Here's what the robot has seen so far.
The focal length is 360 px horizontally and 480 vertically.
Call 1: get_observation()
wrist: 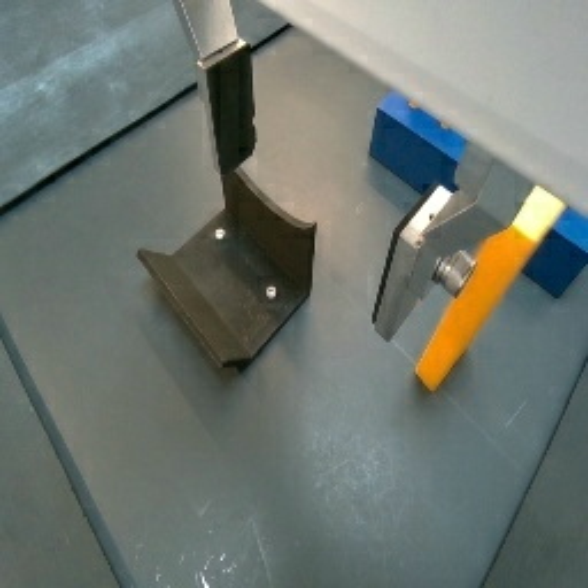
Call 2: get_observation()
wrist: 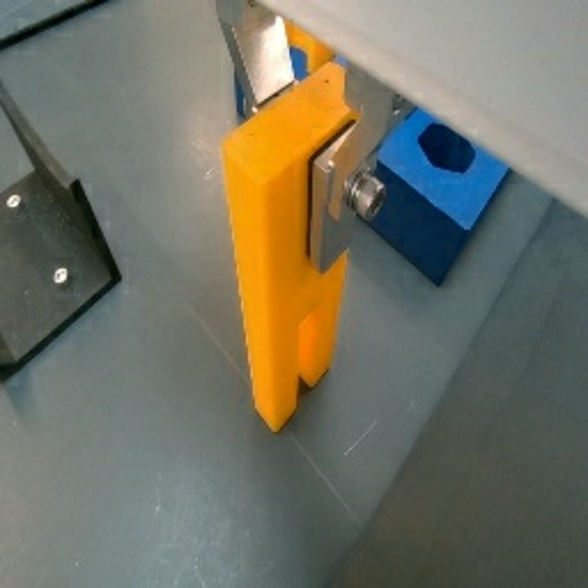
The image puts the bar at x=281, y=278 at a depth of 14.7 cm.
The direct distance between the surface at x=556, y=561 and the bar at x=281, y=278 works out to 13.5 cm.
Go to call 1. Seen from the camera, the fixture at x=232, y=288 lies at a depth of 33.9 cm.
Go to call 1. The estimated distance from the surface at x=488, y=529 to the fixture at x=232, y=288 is 25.1 cm.
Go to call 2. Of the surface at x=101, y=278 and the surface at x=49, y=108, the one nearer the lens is the surface at x=101, y=278.
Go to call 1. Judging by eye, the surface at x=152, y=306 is 33.8 cm from the camera.
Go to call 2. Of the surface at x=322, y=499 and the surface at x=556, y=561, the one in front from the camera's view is the surface at x=556, y=561.
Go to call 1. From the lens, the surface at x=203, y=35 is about 13.9 cm away.
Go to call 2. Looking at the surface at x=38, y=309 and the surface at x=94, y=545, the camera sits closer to the surface at x=94, y=545.
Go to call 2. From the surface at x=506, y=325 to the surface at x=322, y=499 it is 15.2 cm.
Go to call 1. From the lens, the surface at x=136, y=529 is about 25.7 cm away.
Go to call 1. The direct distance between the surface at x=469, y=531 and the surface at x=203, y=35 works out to 28.9 cm.
